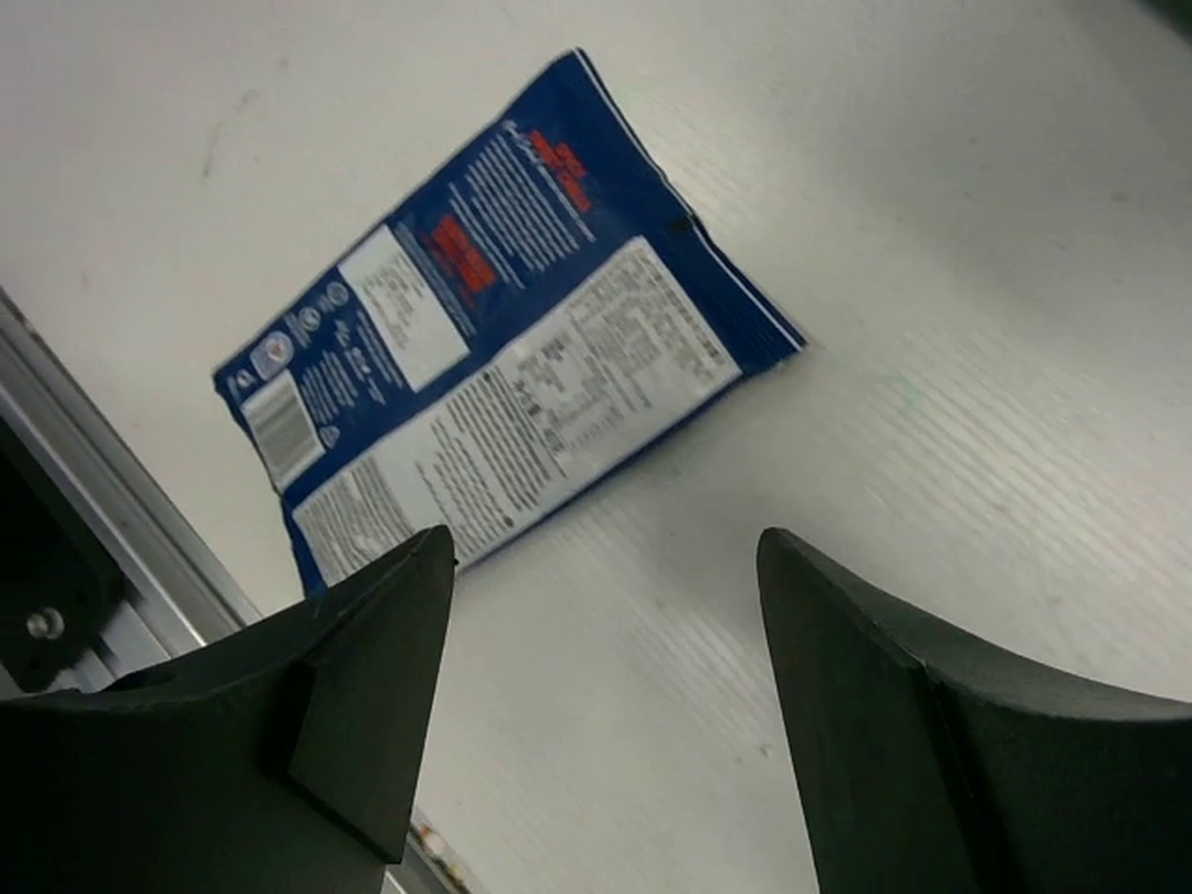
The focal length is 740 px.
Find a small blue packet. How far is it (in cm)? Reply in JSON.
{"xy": [541, 315], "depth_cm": 24.9}
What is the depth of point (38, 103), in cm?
33.0
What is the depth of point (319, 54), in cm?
28.6
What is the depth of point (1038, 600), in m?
0.21
